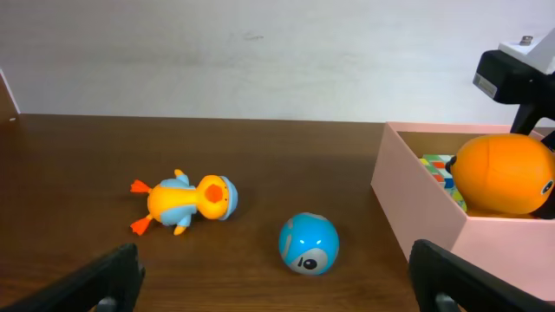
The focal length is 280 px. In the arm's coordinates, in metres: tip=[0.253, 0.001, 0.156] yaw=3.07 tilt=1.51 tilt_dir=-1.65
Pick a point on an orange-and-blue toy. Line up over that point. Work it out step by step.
Orange-and-blue toy: at (178, 199)
Where the gripper would land: below the image
Error right in the image ~ -0.106 m
Error up in the image ~ 0.181 m
Image right, in the arm's axes = (cos(yaw), sin(yaw)) = (cos(3.07), sin(3.07)) = (-0.997, 0.072)
Image up, in the arm's axes = (-sin(yaw), cos(yaw)) = (-0.072, -0.997)
Move = error right * image right + error up * image up = -0.106 * (-0.997, 0.072) + 0.181 * (-0.072, -0.997) = (0.093, -0.188) m
Target = tip + move = (0.253, 0.001) + (0.093, -0.188) = (0.346, -0.187) m
Distance to move = sqrt(0.093**2 + (-0.188)**2) = 0.210 m
Lined up before moving (within 0.02 m)? 0.210 >= 0.02, so no
